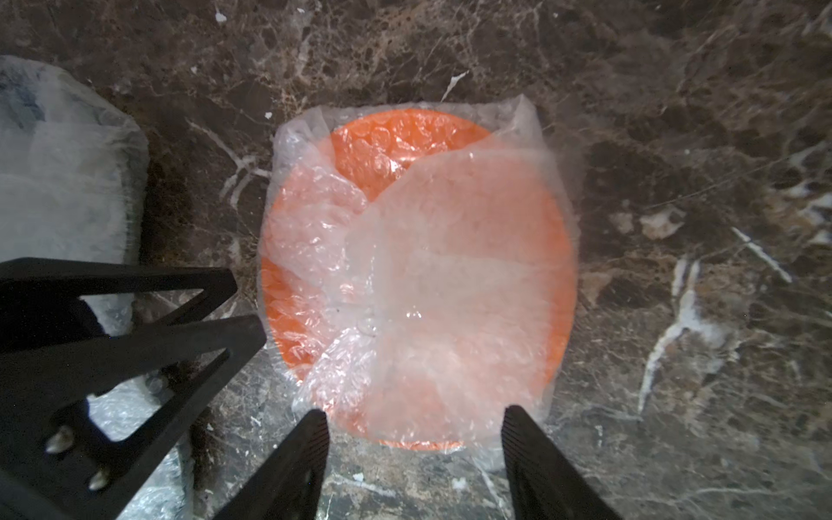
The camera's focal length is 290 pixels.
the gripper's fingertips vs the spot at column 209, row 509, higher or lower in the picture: higher
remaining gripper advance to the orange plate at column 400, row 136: 0.071 metres
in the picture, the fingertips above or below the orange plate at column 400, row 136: below
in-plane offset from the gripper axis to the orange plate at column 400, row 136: 0.007 metres left and 0.076 metres up
